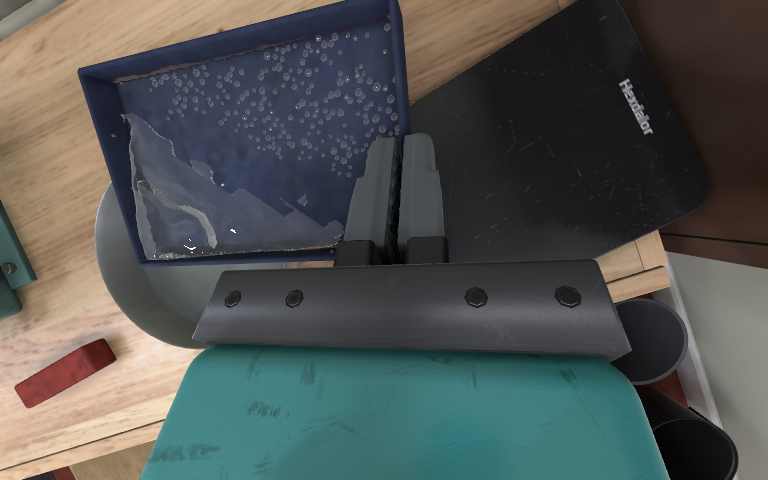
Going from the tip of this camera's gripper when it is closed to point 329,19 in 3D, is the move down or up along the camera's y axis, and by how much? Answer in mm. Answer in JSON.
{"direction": "up", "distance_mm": 64}

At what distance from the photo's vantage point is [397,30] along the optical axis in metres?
0.114

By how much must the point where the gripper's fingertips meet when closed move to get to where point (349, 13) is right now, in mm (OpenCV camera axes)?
(-25, -65, -8)

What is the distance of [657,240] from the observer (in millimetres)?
223

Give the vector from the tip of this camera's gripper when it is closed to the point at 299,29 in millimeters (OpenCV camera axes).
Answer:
(-48, -64, 1)

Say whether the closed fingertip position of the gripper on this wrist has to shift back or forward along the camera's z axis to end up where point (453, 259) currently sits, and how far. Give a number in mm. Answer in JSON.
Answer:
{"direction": "forward", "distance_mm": 98}

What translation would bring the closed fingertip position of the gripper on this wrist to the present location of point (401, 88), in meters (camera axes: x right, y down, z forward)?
(-0.003, -0.032, -0.009)

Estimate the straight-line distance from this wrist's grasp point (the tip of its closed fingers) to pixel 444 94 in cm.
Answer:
12.0

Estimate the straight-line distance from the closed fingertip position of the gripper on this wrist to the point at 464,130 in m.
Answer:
0.112

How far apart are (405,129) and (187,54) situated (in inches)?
4.56

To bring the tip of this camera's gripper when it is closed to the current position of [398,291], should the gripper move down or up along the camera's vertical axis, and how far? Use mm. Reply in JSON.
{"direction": "down", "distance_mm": 43}

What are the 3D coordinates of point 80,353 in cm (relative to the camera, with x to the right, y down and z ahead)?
(-29.1, 10.9, 27.4)

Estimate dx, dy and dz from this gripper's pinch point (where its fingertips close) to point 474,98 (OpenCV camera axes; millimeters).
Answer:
(57, -74, 83)

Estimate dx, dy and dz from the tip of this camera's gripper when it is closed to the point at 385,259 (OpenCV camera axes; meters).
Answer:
(-0.010, 0.037, -0.037)

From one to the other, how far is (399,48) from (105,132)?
16.7 centimetres

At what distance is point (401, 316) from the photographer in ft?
0.205

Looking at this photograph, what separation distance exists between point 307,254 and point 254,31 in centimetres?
10.4

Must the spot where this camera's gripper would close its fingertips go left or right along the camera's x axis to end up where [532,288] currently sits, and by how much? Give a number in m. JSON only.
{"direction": "right", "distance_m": 0.021}

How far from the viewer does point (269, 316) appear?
0.070m

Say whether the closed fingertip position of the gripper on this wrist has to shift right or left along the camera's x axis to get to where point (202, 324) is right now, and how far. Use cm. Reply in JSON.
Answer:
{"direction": "left", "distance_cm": 5.6}
